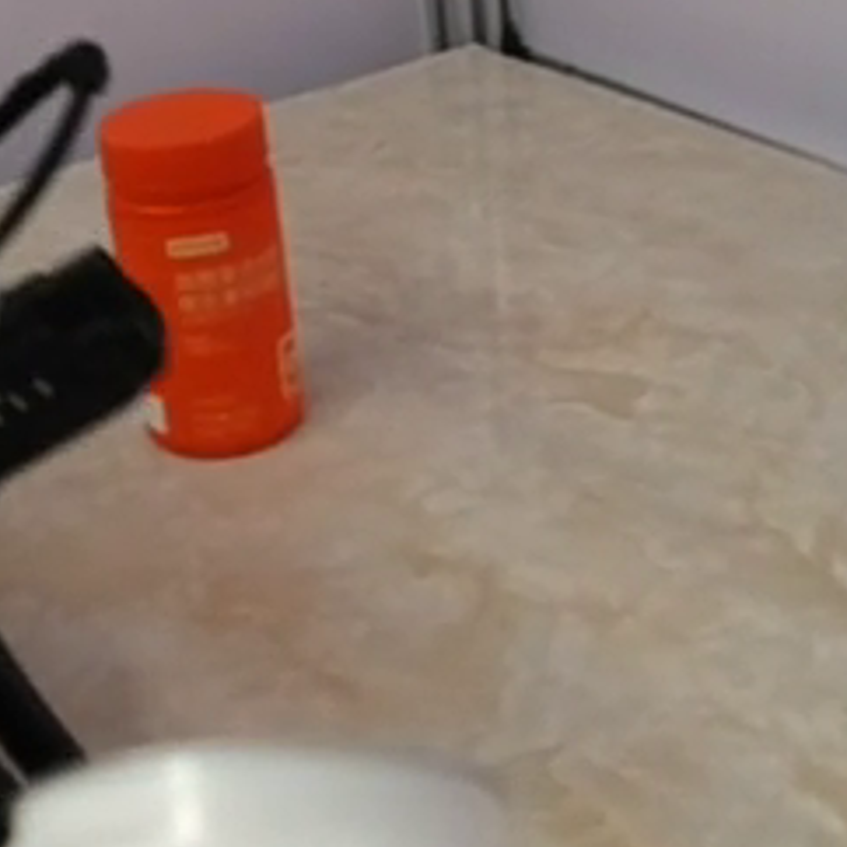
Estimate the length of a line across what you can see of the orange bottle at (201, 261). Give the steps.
True size: about 11.2 cm
Edges: (176, 96), (231, 453)
Size in the image = sqrt((231 - 176)^2 + (453 - 96)^2) = 361 px
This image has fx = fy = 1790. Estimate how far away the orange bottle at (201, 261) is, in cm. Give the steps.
Distance = focal length * true size / size in the image = 1790 * 11.2 / 361 = 55.5 cm
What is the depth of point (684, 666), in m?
0.437
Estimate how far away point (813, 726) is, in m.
0.409
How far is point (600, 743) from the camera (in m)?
0.416
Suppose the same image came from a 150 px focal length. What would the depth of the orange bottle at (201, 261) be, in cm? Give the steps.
Distance = focal length * true size / size in the image = 150 * 11.2 / 361 = 4.7 cm
